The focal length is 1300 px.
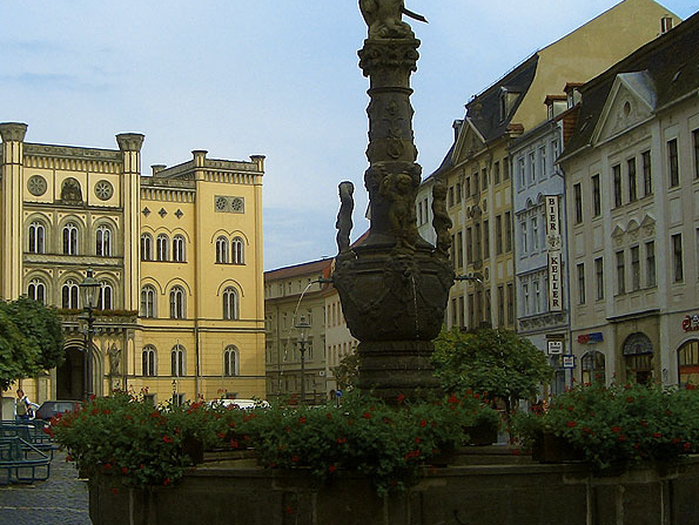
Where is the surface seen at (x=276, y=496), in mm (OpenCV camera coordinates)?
(-518, 1663, 9206)

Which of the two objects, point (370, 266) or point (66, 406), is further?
point (66, 406)

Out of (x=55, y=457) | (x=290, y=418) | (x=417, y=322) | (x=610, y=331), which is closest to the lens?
(x=290, y=418)

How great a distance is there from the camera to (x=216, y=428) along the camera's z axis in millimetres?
9870

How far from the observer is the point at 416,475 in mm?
8986

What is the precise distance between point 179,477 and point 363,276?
11.9 ft

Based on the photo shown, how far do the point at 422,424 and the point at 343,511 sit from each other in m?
0.82

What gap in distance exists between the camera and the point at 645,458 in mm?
9638

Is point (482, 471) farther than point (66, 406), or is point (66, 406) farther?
point (66, 406)

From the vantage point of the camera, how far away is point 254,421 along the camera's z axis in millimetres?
9439

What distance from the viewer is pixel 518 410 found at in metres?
11.2

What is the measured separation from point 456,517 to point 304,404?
1.43 meters

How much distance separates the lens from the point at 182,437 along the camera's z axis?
9.56m

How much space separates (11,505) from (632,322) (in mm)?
34396

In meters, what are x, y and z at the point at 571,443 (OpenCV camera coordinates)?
(1.60, 1.31, 9.51)

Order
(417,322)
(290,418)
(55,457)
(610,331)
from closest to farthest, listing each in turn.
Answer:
(290,418), (417,322), (55,457), (610,331)

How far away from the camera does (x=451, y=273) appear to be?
12938 mm

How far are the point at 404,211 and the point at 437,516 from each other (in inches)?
166

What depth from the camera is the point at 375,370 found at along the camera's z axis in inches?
491

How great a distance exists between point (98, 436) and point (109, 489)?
0.52 m

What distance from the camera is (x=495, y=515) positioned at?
928 cm

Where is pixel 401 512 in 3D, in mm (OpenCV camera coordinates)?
(359, 1746, 9087)

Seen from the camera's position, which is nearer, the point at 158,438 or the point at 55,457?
the point at 158,438
